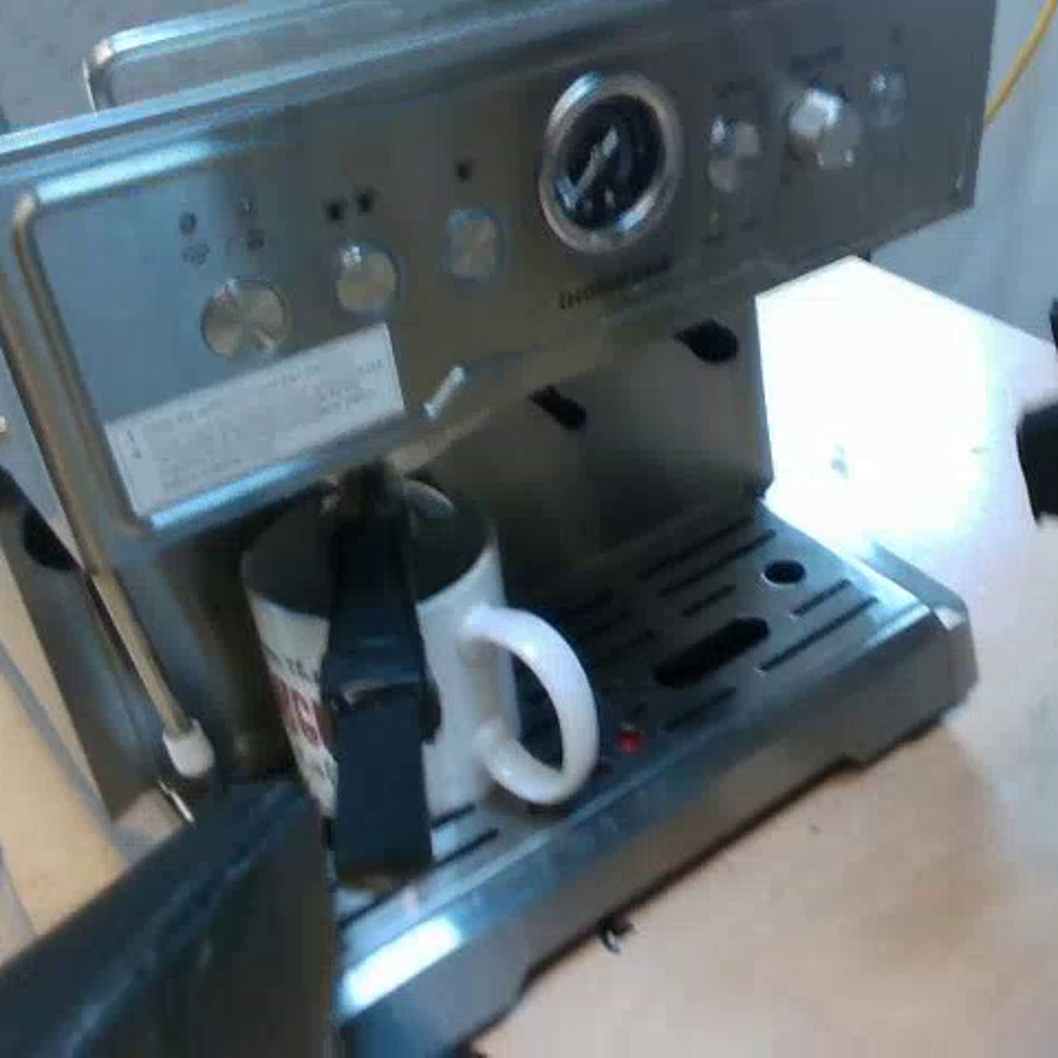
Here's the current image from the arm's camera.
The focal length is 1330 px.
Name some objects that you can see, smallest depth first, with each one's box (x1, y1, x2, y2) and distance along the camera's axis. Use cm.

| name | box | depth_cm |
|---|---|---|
| black portafilter | [320, 465, 439, 884] | 31.5 |
| white mug | [242, 481, 597, 818] | 42.2 |

